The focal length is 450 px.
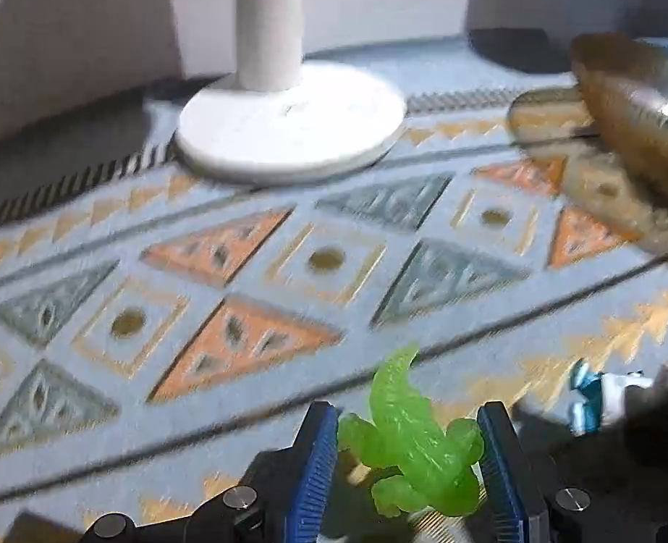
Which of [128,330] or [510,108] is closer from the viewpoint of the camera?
[128,330]

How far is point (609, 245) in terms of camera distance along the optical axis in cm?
22.2

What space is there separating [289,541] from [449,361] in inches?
4.71

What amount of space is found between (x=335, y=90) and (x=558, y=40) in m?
0.312

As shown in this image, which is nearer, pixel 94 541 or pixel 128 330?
pixel 94 541

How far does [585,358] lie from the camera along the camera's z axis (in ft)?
0.565

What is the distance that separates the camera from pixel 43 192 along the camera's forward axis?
0.263 m

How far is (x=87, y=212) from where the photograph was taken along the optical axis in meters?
0.246

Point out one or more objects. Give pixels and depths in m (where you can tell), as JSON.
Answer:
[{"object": "amber glass bowl", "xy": [648, 128]}, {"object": "translucent green lizard toy", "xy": [409, 454], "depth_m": 0.101}]

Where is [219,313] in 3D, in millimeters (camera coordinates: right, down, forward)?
(-51, 18, 193)

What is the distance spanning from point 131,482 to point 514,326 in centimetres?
17.2

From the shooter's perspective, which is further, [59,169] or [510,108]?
[510,108]

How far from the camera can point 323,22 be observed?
1.136 feet

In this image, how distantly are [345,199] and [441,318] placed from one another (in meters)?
0.091

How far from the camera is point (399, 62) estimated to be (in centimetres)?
37.7

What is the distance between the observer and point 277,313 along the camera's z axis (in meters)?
0.193

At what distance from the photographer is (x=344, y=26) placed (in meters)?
0.355

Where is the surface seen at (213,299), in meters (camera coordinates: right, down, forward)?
(-0.055, 0.012, 0.199)
